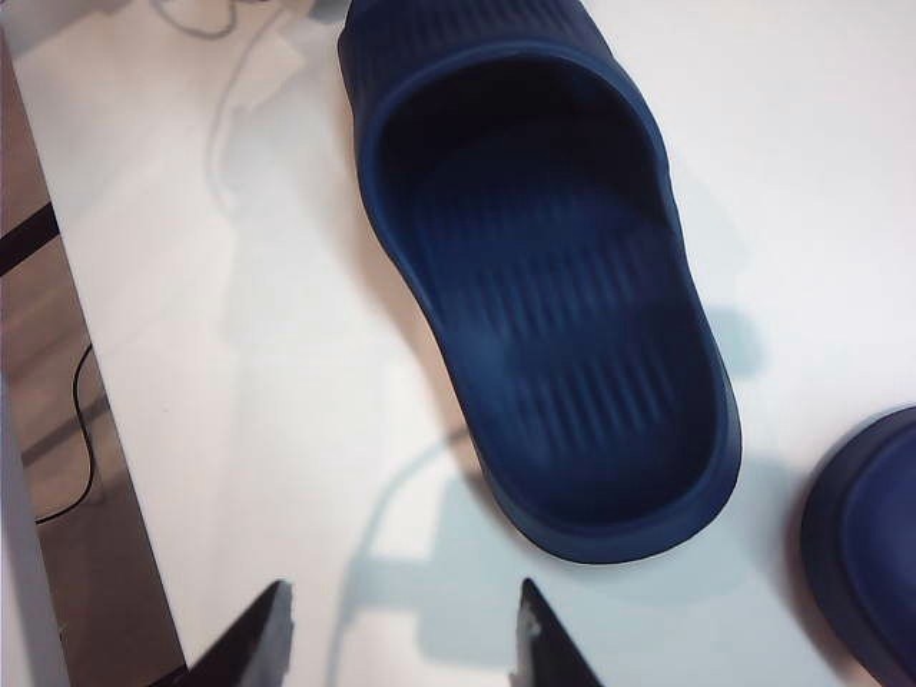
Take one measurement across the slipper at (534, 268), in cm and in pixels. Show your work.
Actual span ≈ 9.4 cm
Opposite edges: (419, 301), (678, 229)
Span in the image = √((678 - 419)² + (301 - 229)²) = 269 px
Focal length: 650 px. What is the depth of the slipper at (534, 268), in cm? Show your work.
Distance = focal length · actual span / span in the image = 650 · 9.4 / 269 = 22.7 cm
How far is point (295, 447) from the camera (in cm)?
26.1
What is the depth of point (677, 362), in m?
0.21
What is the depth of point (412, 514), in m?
0.24
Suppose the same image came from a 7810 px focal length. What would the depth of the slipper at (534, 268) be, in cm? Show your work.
Distance = focal length · actual span / span in the image = 7810 · 9.4 / 269 = 272.9 cm
